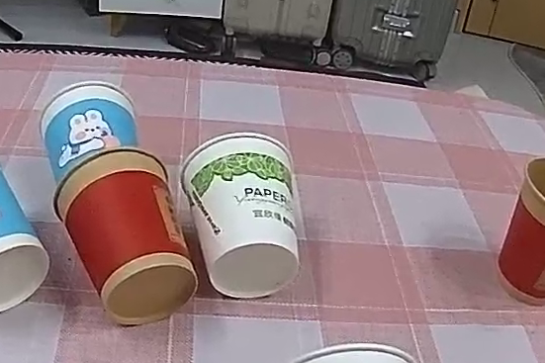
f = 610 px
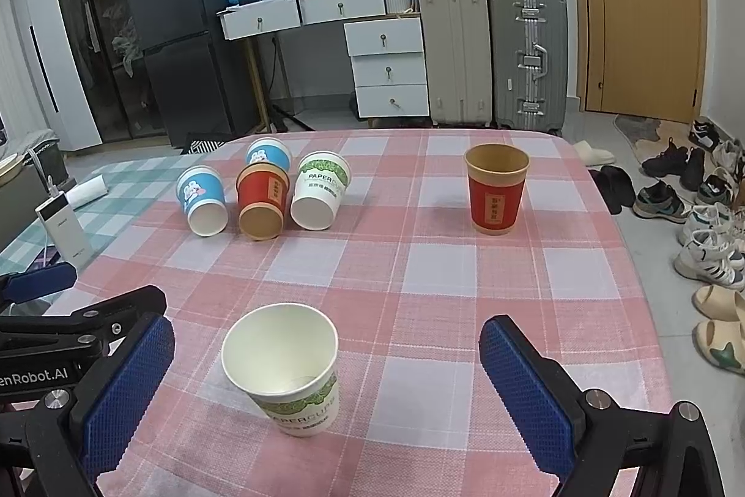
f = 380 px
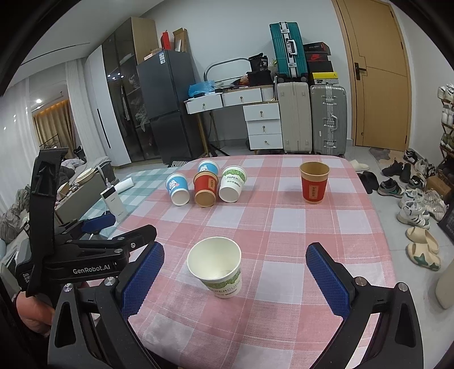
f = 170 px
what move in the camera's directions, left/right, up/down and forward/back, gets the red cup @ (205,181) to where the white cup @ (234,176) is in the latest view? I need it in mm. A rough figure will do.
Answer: right: 77 millimetres, up: 13 millimetres, back: 7 millimetres
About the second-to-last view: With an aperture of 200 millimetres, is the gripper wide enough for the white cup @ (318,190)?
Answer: yes
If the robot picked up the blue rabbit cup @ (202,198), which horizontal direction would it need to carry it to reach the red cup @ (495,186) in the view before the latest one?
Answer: right
